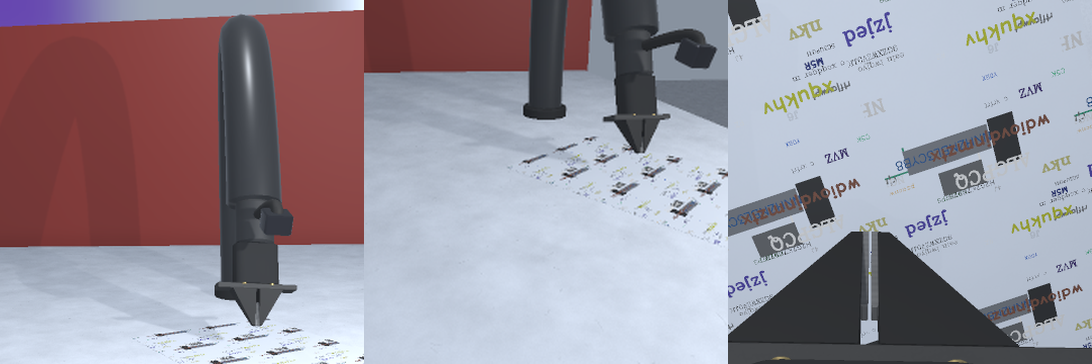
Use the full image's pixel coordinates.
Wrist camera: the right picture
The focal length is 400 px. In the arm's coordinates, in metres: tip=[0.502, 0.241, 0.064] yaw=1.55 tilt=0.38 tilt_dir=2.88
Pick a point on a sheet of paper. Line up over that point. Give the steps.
Sheet of paper: at (823, 148)
Where the gripper would land: (862, 205)
Gap right in the picture: about -0.014 m
Gap up in the picture: about 0.023 m
Picture right, in the arm's axes = (cos(yaw), sin(yaw)) = (cos(1.55), sin(1.55)) = (0.021, 1.000)
Picture up, in the arm's axes = (-sin(yaw), cos(yaw)) = (-1.000, 0.021)
Move = gap right * picture right + gap up * picture up = -0.014 * (0.021, 1.000) + 0.023 * (-1.000, 0.021) = (-0.023, -0.014) m
Target = tip + move = (0.502, 0.241) + (-0.023, -0.014) = (0.479, 0.227) m
Distance to move = sqrt((-0.023)^2 + (-0.014)^2) = 0.027 m
Lined up already (within 0.02 m)? 0.027 >= 0.02, so no
